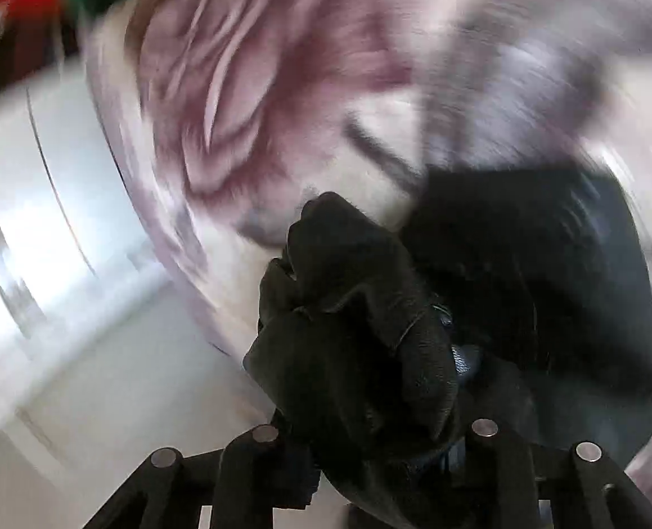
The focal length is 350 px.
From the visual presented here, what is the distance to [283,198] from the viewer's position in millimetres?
298

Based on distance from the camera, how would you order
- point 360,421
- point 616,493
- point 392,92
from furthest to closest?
1. point 392,92
2. point 360,421
3. point 616,493

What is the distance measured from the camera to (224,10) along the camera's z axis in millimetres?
233

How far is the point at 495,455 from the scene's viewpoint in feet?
0.21

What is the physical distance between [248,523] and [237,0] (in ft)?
1.04

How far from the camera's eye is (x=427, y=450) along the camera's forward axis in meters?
0.07

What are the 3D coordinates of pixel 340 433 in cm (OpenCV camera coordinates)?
(0.3, 4.3, 8.2)

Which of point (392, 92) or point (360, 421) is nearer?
point (360, 421)

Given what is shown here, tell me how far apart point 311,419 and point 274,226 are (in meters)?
0.26

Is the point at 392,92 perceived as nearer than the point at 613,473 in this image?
No

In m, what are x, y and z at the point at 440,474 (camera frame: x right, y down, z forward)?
(0.026, 0.051, 0.070)

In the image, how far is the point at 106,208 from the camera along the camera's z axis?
1.24m

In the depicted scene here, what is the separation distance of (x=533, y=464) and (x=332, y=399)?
0.179 ft

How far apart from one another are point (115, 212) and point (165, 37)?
1.17 metres

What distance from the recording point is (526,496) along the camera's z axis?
4.9 centimetres

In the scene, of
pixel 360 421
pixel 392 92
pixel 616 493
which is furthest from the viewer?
pixel 392 92

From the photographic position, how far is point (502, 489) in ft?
0.17

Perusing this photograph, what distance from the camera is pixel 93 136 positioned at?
1184 millimetres

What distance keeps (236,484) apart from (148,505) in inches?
0.86

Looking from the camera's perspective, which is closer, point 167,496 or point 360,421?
point 167,496

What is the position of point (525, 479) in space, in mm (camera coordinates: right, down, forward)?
(41, 46, 54)

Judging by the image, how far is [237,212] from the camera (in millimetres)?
378

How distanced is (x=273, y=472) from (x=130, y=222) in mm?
1502
